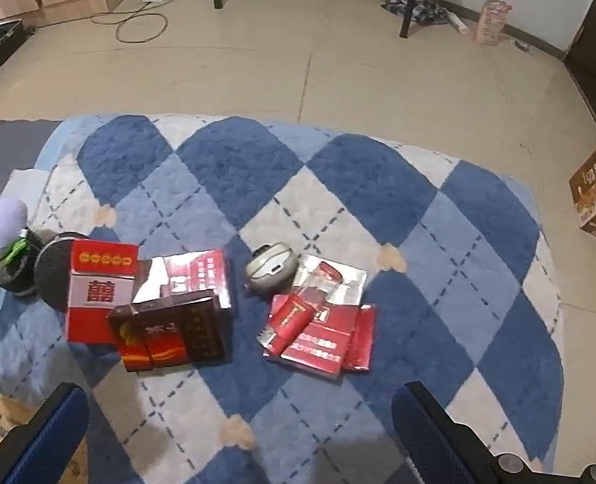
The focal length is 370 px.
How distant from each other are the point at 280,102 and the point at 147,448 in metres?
1.150

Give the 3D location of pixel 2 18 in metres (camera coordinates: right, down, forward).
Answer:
(-1.556, -1.352, 1.329)

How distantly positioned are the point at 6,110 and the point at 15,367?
4.879 ft

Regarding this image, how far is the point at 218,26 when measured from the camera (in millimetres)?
1484

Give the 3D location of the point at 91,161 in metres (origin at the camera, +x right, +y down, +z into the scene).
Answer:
(-0.277, -0.118, 0.450)

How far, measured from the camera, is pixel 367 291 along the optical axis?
1.272 ft

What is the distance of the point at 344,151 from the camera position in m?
0.484

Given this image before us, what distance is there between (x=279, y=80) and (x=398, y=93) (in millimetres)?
436

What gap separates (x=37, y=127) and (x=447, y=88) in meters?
1.389

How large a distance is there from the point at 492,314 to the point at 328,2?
1.828m

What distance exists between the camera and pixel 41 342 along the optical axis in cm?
34.5

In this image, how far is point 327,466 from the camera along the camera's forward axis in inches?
12.02

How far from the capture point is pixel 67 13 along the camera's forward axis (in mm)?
1377

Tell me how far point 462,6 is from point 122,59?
5.357 ft

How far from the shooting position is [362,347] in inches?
13.73

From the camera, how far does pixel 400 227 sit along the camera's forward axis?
0.427 meters

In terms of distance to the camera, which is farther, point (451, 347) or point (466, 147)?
point (466, 147)

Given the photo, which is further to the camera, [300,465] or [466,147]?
[466,147]

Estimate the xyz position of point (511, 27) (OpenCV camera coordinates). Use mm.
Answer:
(1190, -1180, 1547)

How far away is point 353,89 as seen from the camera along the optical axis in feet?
4.199

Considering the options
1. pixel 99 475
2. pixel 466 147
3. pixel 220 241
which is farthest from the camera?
pixel 466 147

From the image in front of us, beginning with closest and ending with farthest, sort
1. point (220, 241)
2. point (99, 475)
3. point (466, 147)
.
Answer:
point (99, 475) < point (220, 241) < point (466, 147)

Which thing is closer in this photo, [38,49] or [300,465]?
[300,465]
